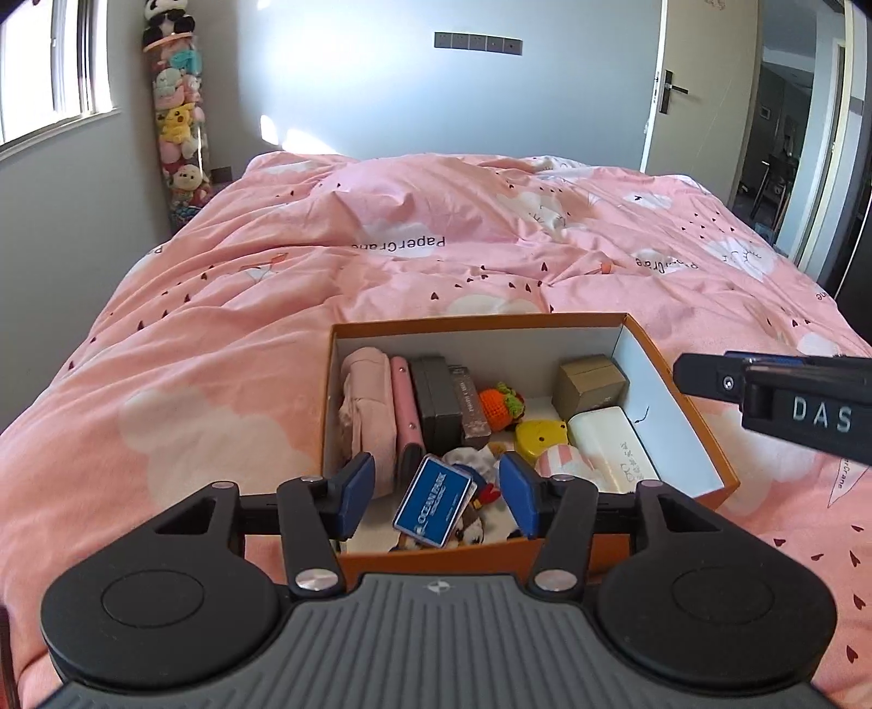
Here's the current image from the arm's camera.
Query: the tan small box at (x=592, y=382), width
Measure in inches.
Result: 2.2 inches
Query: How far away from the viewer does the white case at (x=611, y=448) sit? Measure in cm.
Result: 36.5 centimetres
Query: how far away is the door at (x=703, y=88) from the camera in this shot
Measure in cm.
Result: 151.5 centimetres
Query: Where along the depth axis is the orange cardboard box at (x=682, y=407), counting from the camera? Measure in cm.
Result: 30.8 centimetres
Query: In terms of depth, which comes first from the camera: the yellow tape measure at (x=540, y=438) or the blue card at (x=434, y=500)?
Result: the blue card
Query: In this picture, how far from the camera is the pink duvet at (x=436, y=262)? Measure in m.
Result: 0.633 metres
